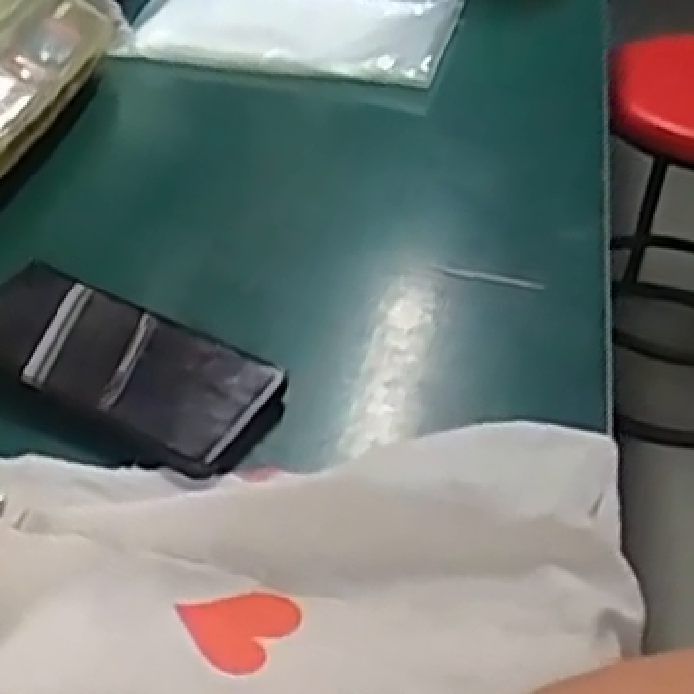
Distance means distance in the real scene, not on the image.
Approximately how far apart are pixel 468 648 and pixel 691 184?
1416mm

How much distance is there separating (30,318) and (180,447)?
11.2cm

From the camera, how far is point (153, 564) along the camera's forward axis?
1.580 feet

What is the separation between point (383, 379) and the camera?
0.598 m

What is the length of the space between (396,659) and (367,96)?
50.3cm

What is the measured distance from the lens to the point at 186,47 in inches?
35.70

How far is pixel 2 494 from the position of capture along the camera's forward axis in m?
0.512

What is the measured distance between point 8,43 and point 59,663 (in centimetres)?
48.3

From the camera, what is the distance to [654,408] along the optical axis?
1.680m

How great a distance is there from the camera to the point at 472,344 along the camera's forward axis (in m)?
0.624

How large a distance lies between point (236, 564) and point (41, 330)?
0.178 meters

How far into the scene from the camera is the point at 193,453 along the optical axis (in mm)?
546

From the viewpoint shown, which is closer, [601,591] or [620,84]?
[601,591]

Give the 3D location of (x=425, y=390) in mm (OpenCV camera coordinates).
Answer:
(38, 21, 591)

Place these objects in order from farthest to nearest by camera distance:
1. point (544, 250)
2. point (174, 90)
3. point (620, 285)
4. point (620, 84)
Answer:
point (620, 285) > point (620, 84) > point (174, 90) > point (544, 250)

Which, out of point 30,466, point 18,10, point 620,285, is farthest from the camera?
point 620,285

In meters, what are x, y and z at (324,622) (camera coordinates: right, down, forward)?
(-0.009, 0.106, 0.469)

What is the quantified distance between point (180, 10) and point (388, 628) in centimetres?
64.9

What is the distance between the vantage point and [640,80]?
147.6 centimetres

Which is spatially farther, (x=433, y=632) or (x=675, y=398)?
(x=675, y=398)

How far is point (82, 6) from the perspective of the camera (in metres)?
0.853

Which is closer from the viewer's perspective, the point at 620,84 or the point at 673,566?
the point at 620,84

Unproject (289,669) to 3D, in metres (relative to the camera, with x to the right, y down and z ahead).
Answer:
(-0.022, 0.120, 0.455)
